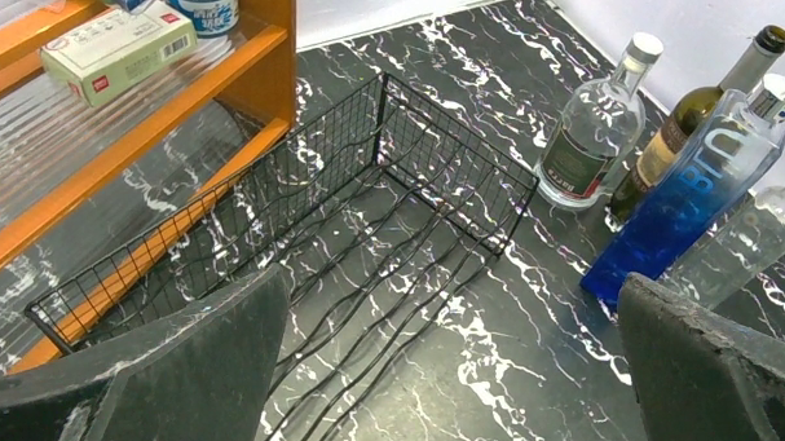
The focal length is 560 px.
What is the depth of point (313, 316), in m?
0.562
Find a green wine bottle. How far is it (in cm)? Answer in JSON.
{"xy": [766, 49], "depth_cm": 51.0}
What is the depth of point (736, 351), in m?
0.087
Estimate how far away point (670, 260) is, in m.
0.557
